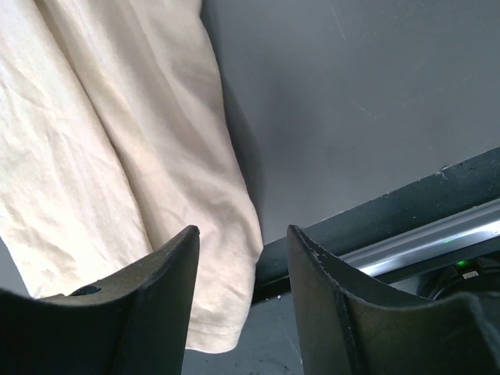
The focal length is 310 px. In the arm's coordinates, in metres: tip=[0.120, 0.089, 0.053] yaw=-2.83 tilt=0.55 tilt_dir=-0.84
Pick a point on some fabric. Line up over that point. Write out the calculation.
Fabric: pixel (117, 155)
Going straight down, the gripper lands at: (260, 196)
Gap right in the picture ~ -0.093 m
Gap up in the picture ~ 0.021 m
Picture right, in the arm's axes = (cos(yaw), sin(yaw)) = (cos(-2.83), sin(-2.83)) = (-0.952, -0.307)
Picture up, in the arm's axes = (-sin(yaw), cos(yaw)) = (0.307, -0.952)
Move = gap right * picture right + gap up * picture up = -0.093 * (-0.952, -0.307) + 0.021 * (0.307, -0.952) = (0.095, 0.009) m
Goal = tip + move = (0.120, 0.089) + (0.095, 0.009) = (0.215, 0.098) m
Length of the move = sqrt(0.095**2 + 0.009**2) = 0.095 m
Already lined up (within 0.02 m)? 0.095 >= 0.02, so no
